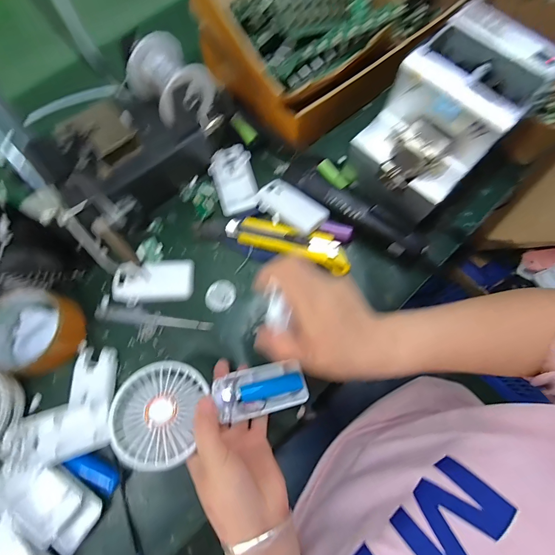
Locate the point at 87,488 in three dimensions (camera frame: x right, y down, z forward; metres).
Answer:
(-0.187, 0.206, 0.313)

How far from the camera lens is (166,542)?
12.32 inches

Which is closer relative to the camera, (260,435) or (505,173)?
(260,435)

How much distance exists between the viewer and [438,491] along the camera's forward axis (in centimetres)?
24.9

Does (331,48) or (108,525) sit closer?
(108,525)

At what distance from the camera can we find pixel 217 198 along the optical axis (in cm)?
42.1

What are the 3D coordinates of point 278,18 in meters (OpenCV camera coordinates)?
(0.001, -0.295, 0.362)

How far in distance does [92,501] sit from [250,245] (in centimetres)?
31.2

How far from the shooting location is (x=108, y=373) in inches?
13.83

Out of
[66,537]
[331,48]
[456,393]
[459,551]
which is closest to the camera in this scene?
[459,551]

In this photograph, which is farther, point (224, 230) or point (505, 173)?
point (505, 173)

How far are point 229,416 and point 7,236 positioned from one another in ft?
0.872

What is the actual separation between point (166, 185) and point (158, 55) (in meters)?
0.151

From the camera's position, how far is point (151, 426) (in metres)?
0.280

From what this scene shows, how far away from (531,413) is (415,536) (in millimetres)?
135

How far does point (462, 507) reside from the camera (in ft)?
0.754

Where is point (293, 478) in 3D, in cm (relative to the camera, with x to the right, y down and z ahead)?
(1.9, 24.8, 39.5)

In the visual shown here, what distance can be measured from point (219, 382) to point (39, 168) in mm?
240

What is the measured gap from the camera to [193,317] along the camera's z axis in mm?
375

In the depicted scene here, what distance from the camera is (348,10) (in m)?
0.424

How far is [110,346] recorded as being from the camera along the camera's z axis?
36.7cm

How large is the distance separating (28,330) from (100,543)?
0.233 meters

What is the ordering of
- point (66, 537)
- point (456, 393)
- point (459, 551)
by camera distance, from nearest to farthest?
point (459, 551) → point (66, 537) → point (456, 393)
